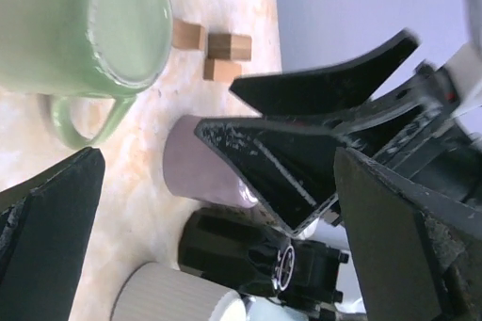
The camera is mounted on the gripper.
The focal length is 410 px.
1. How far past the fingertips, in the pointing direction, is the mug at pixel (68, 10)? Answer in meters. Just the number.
0.077
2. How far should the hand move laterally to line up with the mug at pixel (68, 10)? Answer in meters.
0.071 to the left
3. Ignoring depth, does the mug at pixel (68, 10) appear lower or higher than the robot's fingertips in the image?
higher
